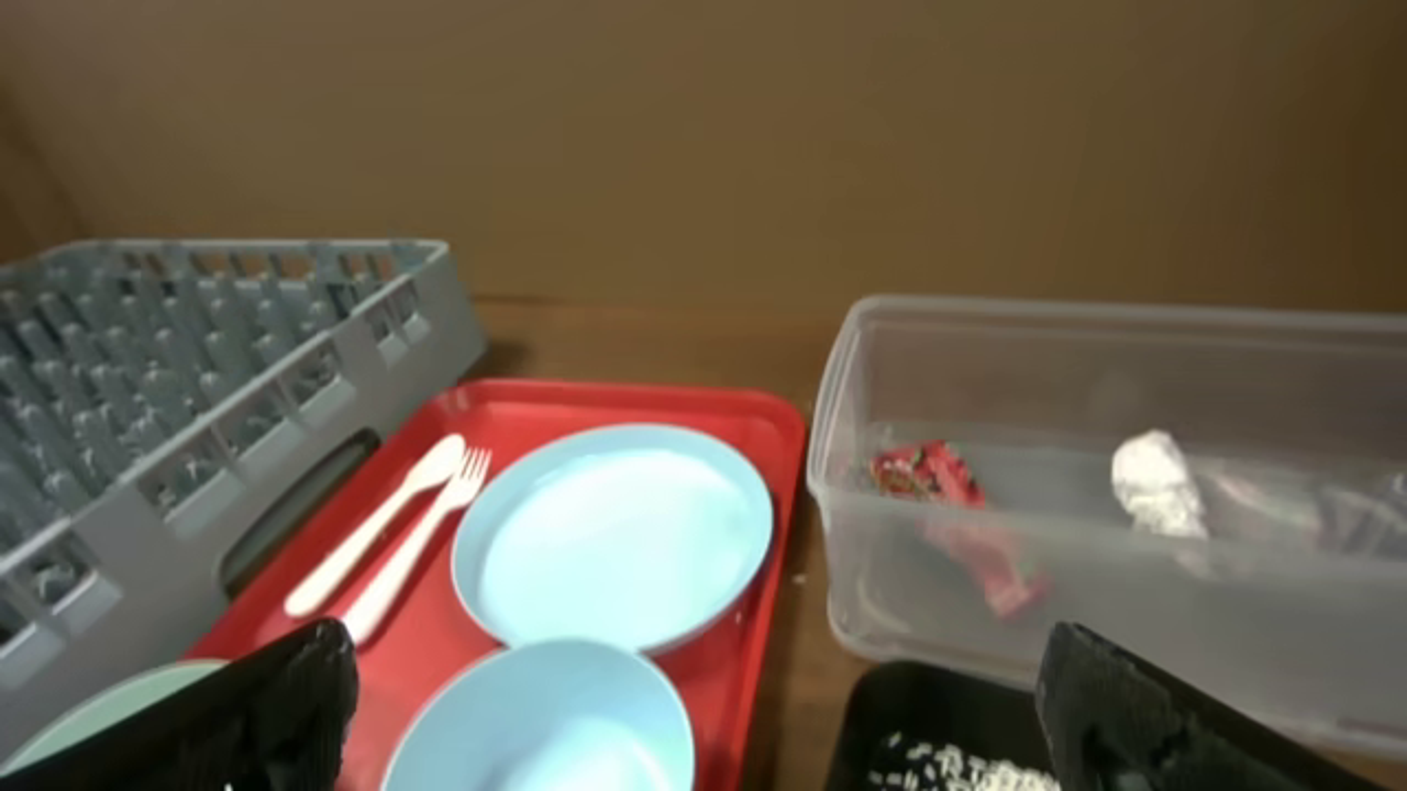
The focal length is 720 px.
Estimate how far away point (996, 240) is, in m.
0.555
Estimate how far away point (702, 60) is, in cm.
54.6
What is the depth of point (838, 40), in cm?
51.1
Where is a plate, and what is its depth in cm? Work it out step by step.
Location: (612, 539)
Opposite edges: (461, 529), (768, 544)
Apparent span = √((768 − 461)² + (544 − 529)²) = 307 px
True span ≈ 18.1 cm
Distance from the camera = focal length × true span / apparent span = 720 × 18.1 / 307 = 42.4 cm
